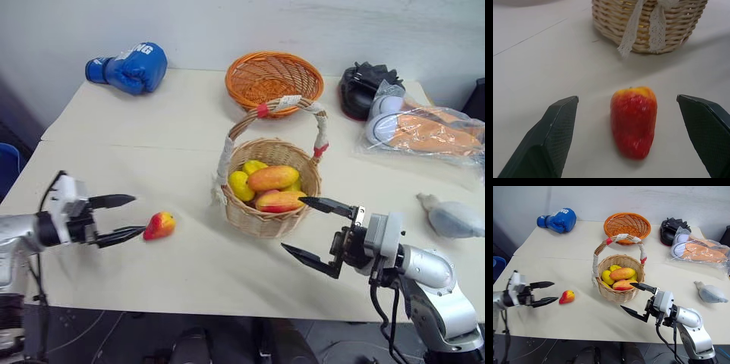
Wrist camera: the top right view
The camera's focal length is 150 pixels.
Longest visible extent of the fruit @ (633, 120)? Use a full sentence.
Judging from the image, the fruit @ (633, 120) is about 64 millimetres long.
80 millimetres of clearance, enough for the fruit @ (633, 120)? Return a boolean.
True
